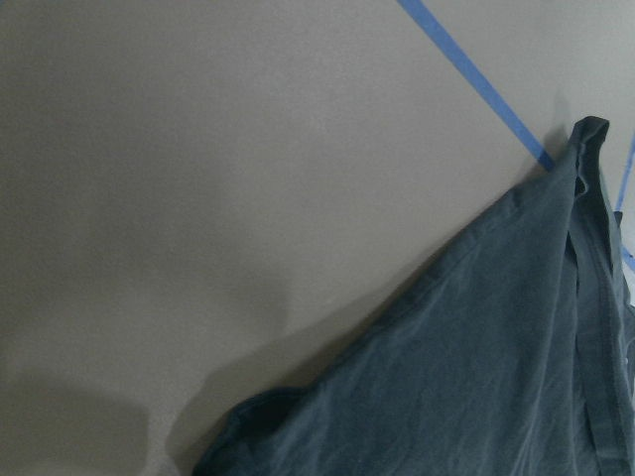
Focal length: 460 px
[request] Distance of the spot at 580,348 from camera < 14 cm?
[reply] no
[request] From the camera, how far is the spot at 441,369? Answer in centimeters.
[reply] 22.6 cm
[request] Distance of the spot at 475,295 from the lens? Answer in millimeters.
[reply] 244 mm
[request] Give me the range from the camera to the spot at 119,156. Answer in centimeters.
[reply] 13.8 cm
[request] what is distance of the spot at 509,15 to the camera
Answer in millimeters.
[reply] 253 mm
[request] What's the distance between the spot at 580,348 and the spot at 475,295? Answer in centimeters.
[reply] 15.8 cm
